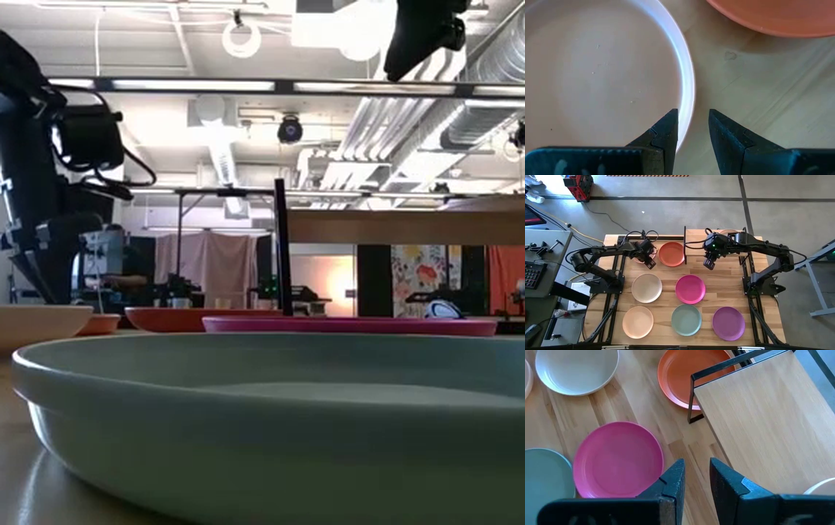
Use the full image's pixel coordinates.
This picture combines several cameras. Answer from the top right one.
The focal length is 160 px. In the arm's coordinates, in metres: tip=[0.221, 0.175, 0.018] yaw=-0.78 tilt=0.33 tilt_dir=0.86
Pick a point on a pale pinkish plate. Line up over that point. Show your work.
Pale pinkish plate: pixel (597, 73)
Going straight down, the gripper lands at: (693, 111)
Gap right in the picture: about -0.083 m
Gap up in the picture: about 0.033 m
Picture right, in the arm's axes = (cos(yaw), sin(yaw)) = (cos(-0.78), sin(-0.78)) = (0.711, -0.703)
Picture up, in the arm's axes = (-sin(yaw), cos(yaw)) = (0.703, 0.711)
Move = gap right * picture right + gap up * picture up = -0.083 * (0.711, -0.703) + 0.033 * (0.703, 0.711) = (-0.036, 0.082) m
New position = tip + move = (0.221, 0.175) + (-0.036, 0.082) = (0.185, 0.257) m
Length of the move = sqrt((-0.036)^2 + 0.082^2) = 0.090 m
Lined up before moving (within 0.02 m)? 0.090 >= 0.02, so no
